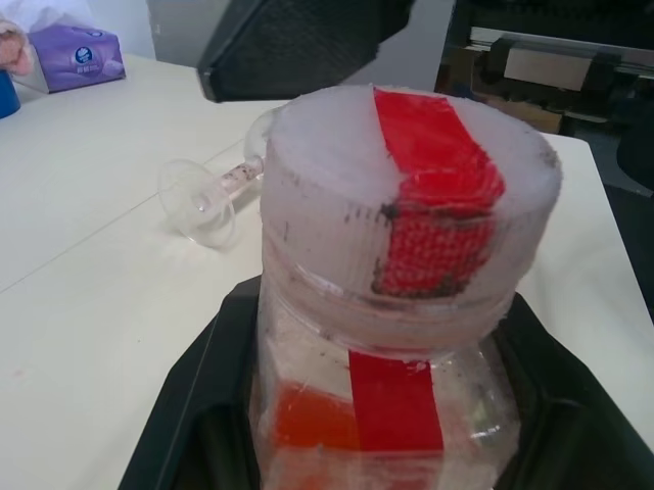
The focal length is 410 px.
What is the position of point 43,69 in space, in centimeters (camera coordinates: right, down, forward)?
(-37.7, -23.7, 53.1)

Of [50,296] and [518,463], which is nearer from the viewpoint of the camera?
[518,463]

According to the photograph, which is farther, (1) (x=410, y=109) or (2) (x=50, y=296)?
(2) (x=50, y=296)

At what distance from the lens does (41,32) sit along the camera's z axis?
535 millimetres

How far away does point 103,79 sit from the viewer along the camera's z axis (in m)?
0.60

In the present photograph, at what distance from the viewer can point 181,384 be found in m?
0.06

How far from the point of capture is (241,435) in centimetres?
6.0

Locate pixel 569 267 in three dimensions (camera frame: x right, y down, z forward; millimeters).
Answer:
(180, 15, 299)

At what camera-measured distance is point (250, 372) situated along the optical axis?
0.208ft

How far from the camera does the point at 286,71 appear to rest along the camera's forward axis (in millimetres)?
76

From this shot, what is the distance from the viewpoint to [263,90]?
7.4 centimetres

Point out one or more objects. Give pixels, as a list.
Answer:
- wine glass [220, 189]

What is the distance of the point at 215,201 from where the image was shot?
0.33m

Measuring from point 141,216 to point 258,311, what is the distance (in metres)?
0.29

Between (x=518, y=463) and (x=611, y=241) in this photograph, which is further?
(x=611, y=241)

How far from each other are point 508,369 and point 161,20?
3.022 ft

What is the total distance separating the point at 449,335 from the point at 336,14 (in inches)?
2.54

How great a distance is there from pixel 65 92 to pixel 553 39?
65.0cm
